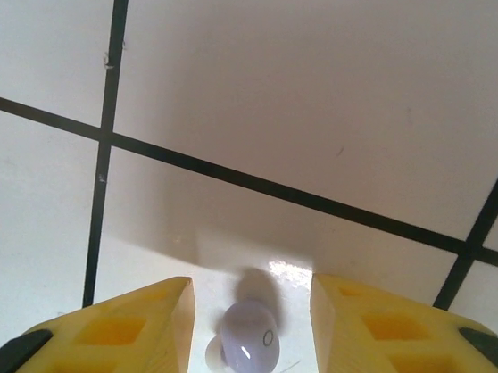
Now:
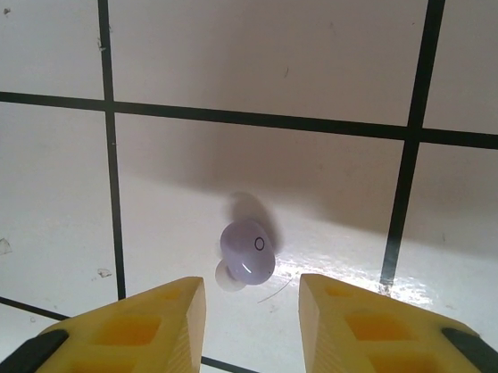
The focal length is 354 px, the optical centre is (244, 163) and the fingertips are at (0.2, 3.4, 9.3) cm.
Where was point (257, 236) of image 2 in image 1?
[267, 328]
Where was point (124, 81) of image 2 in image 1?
[130, 112]
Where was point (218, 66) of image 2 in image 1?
[252, 123]
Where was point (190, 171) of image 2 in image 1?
[191, 232]
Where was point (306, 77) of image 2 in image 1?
[361, 161]
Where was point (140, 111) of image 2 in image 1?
[143, 151]
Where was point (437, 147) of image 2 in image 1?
[493, 270]
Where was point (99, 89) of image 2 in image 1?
[96, 114]
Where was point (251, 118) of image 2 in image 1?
[275, 189]
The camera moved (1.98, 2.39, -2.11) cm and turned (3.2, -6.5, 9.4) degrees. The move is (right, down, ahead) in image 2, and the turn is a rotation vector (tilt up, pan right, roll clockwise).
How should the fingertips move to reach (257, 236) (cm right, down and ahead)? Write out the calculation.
In image 1: (267, 328)
Lens distortion: small
Without the rotation = (267, 328) rotated by (-3.2, 6.5, -9.4) degrees = (339, 346)
Disparity in y = 346 - 236 = 110 px
Pixels from centre = 346 - 163 = 183 px
Depth = (focal length × move down - pixels from centre × move ahead) / disparity = (354 × 2.39 - 183 × (-2.11)) / 110 = (846.06 - (-386.13)) / 110 = 1232.19 / 110 = 11.2 cm
Right of the camera = (x - centre x) × depth / focal length = (257 - 244) × 11.2 / 354 = 0.4 cm
Down from the camera = (y - centre y) × depth / focal length = (236 - 163) × 11.2 / 354 = 2.3 cm
Offset = (right, down, depth) - fingertips = (0.4, 2.3, 11.2) - (0.2, 3.4, 9.3) = (0.2, -1.1, 1.9) cm
Is that point where the fingertips would close? no
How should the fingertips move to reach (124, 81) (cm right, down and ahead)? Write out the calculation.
In image 1: (130, 112)
Lens distortion: small
Without the rotation = (130, 112) rotated by (-3.2, 6.5, -9.4) degrees = (168, 149)
Disparity in y = 149 - 81 = 68 px
Pixels from centre = 149 - 163 = -14 px
Depth = (focal length × move down - pixels from centre × move ahead) / disparity = (354 × 2.39 - (-14) × (-2.11)) / 68 = (846.06 - 29.54) / 68 = 816.52 / 68 = 12.0 cm
Right of the camera = (x - centre x) × depth / focal length = (124 - 244) × 12.0 / 354 = -4.1 cm
Down from the camera = (y - centre y) × depth / focal length = (81 - 163) × 12.0 / 354 = -2.8 cm
Offset = (right, down, depth) - fingertips = (-4.1, -2.8, 12.0) - (0.2, 3.4, 9.3) = (-4.3, -6.2, 2.7) cm
Is that point where the fingertips would close? no
